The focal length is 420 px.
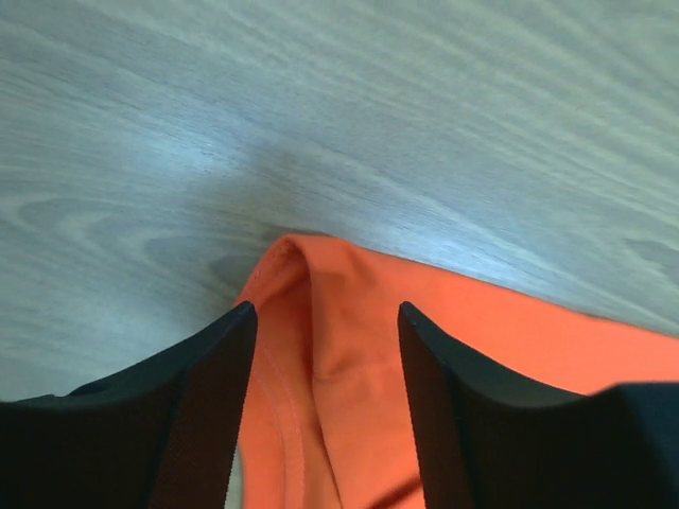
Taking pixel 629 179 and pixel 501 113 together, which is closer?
pixel 501 113

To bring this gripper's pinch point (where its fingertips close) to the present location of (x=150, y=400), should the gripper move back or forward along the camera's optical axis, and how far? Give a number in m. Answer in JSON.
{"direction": "back", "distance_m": 0.080}

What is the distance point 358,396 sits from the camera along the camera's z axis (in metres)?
0.186

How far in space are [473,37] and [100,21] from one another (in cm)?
14.8

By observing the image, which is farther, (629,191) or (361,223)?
(629,191)

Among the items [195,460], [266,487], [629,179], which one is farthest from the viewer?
[629,179]

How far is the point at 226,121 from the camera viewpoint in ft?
0.535

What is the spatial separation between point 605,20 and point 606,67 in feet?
0.067

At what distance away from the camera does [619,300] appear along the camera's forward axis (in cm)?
21.7

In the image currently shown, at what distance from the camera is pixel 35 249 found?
0.156 m

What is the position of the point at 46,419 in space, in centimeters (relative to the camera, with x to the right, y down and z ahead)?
(-3.3, 1.8, 4.5)

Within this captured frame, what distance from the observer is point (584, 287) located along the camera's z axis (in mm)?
211

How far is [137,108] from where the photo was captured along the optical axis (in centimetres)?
15.6

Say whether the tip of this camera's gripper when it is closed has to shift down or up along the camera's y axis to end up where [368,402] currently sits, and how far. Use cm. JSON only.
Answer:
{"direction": "down", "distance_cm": 4.6}

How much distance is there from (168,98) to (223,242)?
59 millimetres

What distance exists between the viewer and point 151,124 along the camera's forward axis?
0.158 m

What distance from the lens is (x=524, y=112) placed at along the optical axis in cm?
18.9

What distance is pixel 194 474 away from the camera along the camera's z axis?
0.292ft

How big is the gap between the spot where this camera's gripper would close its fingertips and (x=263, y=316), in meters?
0.039

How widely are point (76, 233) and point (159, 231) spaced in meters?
0.030

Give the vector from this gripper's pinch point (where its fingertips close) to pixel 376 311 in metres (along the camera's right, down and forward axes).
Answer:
(0.021, 0.004, 0.035)

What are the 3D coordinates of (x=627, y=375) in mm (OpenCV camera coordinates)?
(154, 63, 222)

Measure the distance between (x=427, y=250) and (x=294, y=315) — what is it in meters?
0.066

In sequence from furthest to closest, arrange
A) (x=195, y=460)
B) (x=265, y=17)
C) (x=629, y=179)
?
1. (x=629, y=179)
2. (x=265, y=17)
3. (x=195, y=460)

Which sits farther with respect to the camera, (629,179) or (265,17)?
(629,179)

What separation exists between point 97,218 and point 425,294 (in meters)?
0.140

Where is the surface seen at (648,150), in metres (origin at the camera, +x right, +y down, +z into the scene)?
(0.154, -0.055, 0.207)
